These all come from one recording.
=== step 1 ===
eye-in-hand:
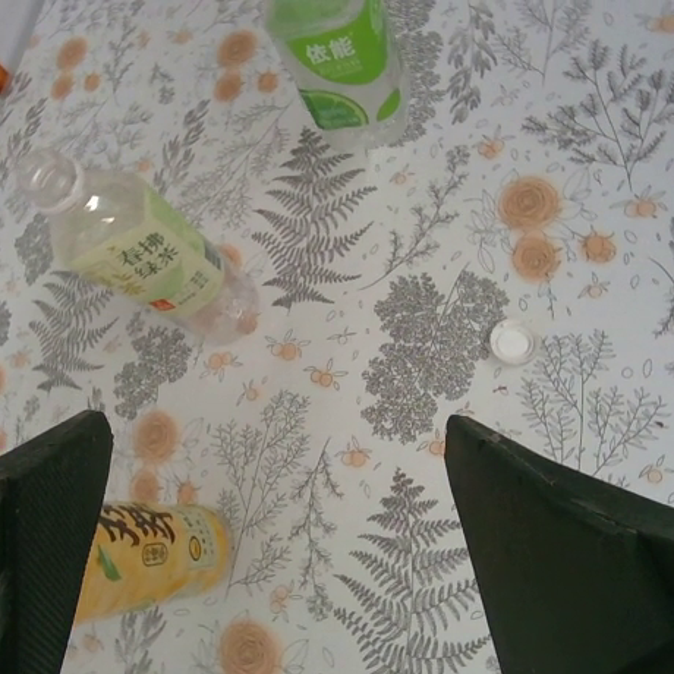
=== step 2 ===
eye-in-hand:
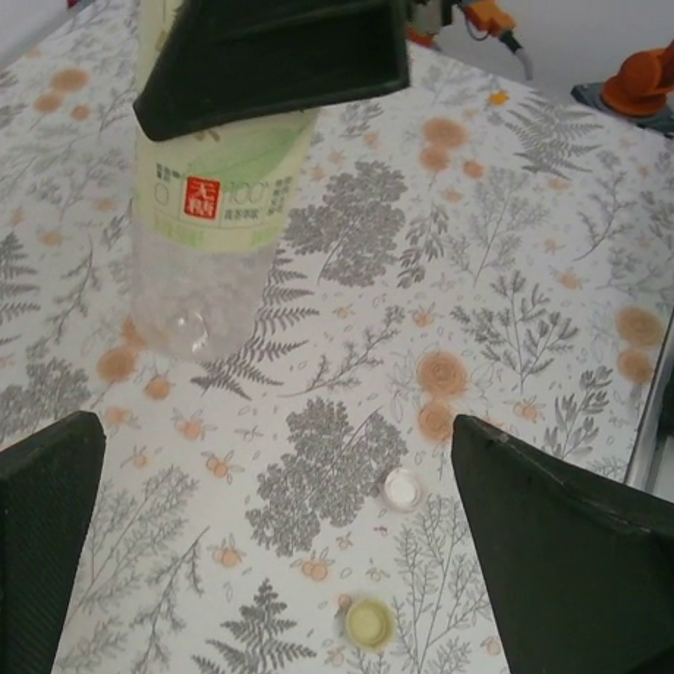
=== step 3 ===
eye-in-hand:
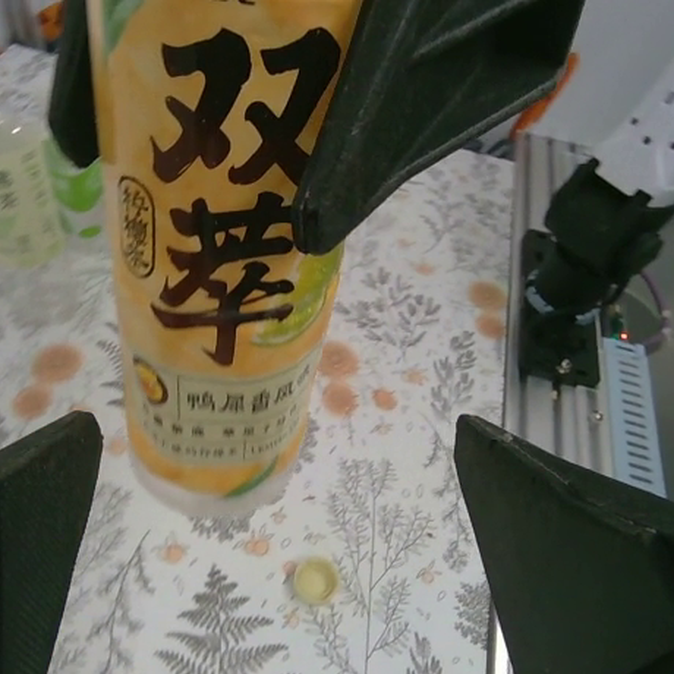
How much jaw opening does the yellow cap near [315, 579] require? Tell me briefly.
Roughly 31 mm.

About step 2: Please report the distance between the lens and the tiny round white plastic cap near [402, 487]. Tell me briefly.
Looks like 405 mm.

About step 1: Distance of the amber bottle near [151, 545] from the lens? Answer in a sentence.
I'd estimate 313 mm.

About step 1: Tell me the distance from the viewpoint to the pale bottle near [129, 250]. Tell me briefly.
310 mm.

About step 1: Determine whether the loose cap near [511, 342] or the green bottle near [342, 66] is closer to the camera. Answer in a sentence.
The closer one is the green bottle.

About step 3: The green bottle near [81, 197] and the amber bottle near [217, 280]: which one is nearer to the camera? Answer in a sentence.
Pretty sure it's the amber bottle.

